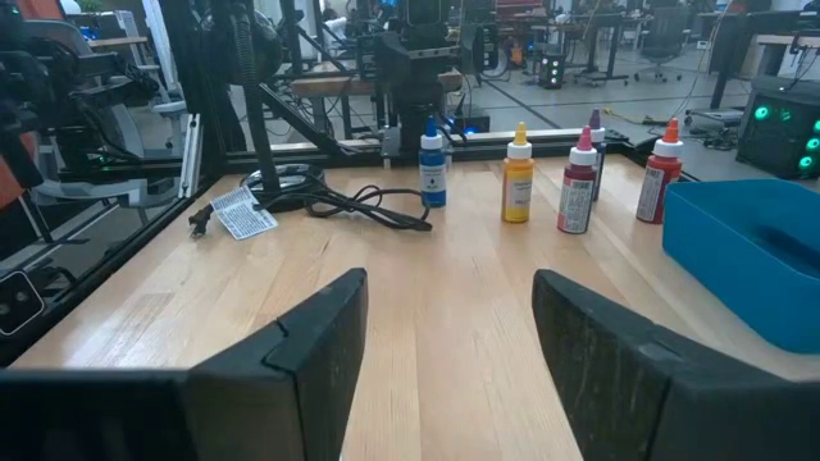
Is the robot hand farther right than the small bottle at <664, 165>? (Y/N)
N
Would the gripper fingertips overshoot the small bottle at <664, 165> given a forward move of 6.4 inches? (Y/N)
N
Does a 20 inches forward stroke of the gripper carry the fingertips past the white cap at <582, 158>? (Y/N)
Y
